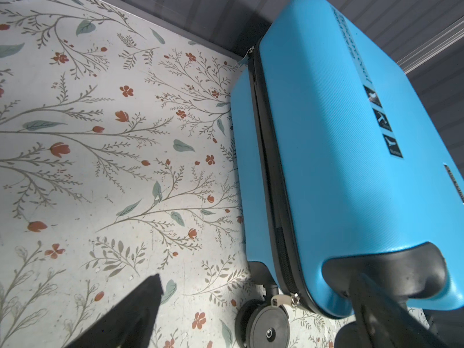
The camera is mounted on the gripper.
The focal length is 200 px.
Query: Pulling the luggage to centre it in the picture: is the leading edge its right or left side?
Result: Left
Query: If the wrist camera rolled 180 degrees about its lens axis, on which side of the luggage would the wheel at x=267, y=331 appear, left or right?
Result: Right
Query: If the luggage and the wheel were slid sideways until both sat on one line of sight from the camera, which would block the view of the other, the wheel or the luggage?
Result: The luggage
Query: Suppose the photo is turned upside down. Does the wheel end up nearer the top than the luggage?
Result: Yes
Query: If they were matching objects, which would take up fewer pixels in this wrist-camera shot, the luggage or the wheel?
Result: The wheel
